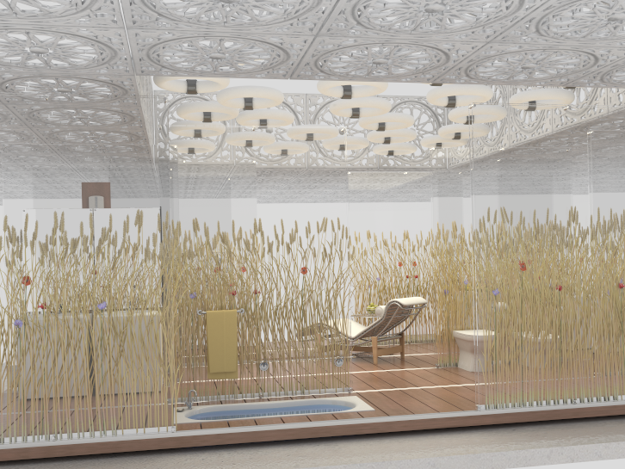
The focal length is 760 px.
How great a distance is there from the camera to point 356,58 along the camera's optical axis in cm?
566

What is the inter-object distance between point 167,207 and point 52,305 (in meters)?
1.12

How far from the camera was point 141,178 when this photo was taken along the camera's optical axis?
5928mm

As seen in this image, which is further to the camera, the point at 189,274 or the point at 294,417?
the point at 189,274

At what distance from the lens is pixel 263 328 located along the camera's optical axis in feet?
24.0

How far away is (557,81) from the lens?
6.51m

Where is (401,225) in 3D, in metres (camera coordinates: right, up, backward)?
(1.34, 0.14, -11.48)

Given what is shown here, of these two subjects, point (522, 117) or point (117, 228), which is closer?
point (117, 228)

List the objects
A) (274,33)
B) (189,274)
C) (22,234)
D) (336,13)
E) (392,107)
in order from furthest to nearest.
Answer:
(392,107), (189,274), (22,234), (274,33), (336,13)

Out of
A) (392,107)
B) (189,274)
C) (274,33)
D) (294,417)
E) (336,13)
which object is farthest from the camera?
(392,107)

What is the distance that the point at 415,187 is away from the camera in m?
11.5

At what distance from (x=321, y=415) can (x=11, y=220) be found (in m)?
2.89

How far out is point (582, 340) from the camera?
21.4 feet

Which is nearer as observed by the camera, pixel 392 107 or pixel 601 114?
pixel 601 114

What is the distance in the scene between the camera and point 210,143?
7278 millimetres

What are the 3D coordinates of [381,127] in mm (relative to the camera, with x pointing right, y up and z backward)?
(910, 1397, -10026)

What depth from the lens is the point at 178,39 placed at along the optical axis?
16.8ft

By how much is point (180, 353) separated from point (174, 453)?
4.53 ft

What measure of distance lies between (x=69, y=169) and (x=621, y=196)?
4619 mm

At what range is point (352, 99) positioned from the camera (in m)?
8.51

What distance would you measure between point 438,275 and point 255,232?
2.64 m

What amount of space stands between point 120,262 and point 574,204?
3.83 metres

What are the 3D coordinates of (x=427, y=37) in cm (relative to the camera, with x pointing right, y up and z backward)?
(77, 132, -515)
